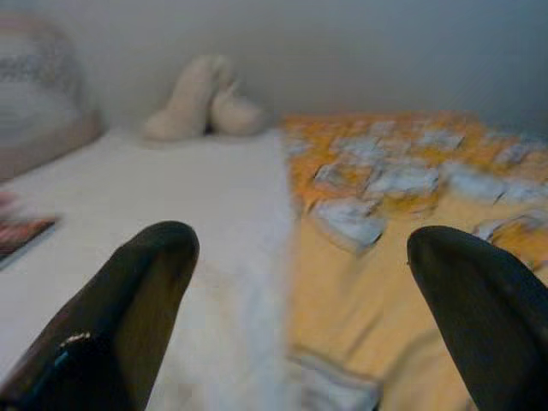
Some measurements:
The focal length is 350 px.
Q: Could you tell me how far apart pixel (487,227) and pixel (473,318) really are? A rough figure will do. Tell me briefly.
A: About 23 in.
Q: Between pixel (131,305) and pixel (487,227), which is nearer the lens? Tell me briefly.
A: Pixel (131,305).
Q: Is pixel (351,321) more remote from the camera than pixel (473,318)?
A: Yes
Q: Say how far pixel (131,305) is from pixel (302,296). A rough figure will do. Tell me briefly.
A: It comes to 14 in.
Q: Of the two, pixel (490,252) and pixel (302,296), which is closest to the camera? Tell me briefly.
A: It's pixel (490,252).
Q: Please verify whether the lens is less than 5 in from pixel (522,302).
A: Yes
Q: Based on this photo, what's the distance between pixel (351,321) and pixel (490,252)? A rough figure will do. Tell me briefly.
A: Just about 13 in.
